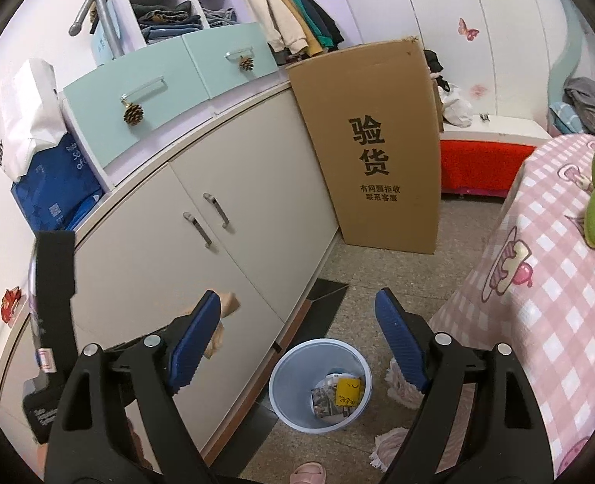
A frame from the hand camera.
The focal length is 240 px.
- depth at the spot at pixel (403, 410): 21 in.
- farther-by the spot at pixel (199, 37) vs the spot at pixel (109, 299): 4 in.
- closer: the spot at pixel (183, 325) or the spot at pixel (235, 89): The spot at pixel (183, 325).
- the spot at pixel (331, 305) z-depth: 37 in.
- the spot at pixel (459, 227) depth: 37 in.
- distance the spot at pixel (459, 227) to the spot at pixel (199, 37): 51 in.
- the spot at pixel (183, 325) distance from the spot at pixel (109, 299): 17 in.
